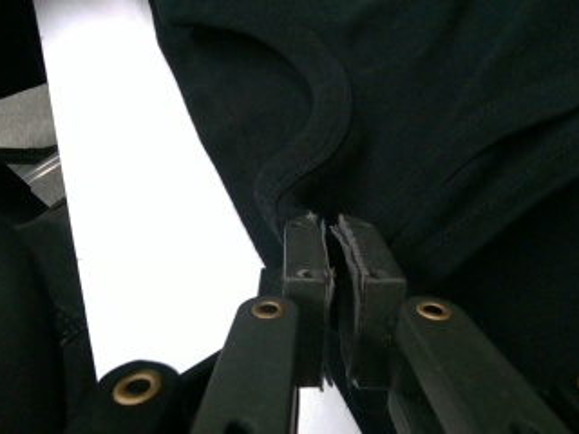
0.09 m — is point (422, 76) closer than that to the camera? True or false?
False
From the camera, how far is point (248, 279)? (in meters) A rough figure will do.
0.15 m
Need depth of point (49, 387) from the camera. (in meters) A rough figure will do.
0.21 m
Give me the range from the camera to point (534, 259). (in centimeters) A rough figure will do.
9 cm
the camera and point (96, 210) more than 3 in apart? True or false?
True
